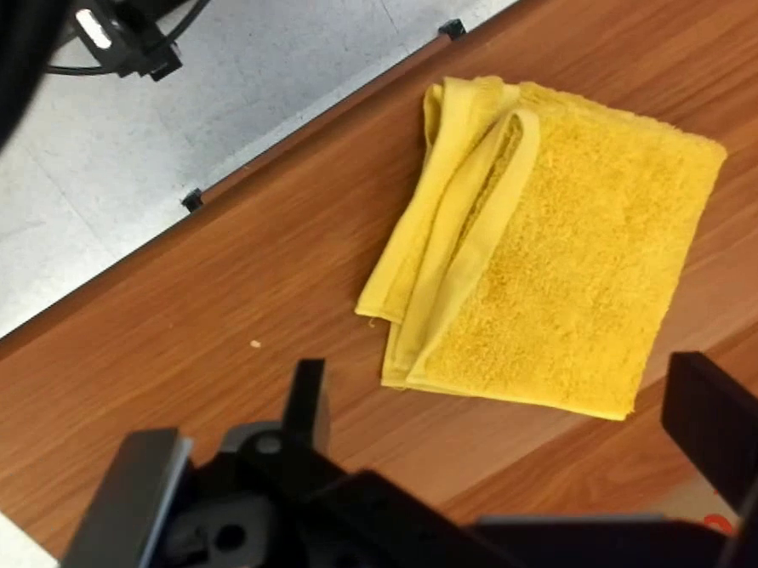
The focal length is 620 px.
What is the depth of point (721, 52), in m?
0.359
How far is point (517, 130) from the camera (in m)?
0.317
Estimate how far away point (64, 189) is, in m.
1.059
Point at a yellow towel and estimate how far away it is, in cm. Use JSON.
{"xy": [570, 264], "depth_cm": 37.3}
